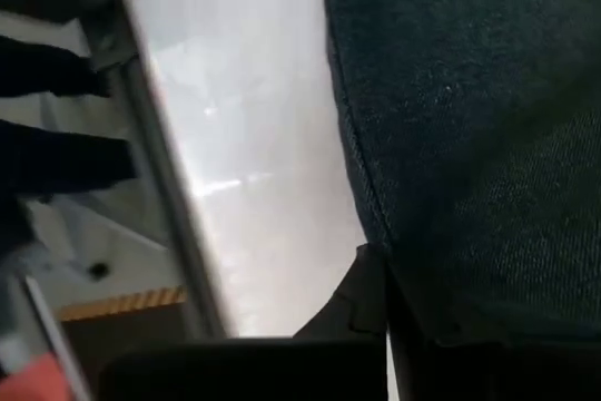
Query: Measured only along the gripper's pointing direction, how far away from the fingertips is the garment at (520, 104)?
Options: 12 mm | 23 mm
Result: 12 mm
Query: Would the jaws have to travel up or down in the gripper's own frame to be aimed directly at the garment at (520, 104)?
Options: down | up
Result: up
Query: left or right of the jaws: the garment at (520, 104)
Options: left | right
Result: right
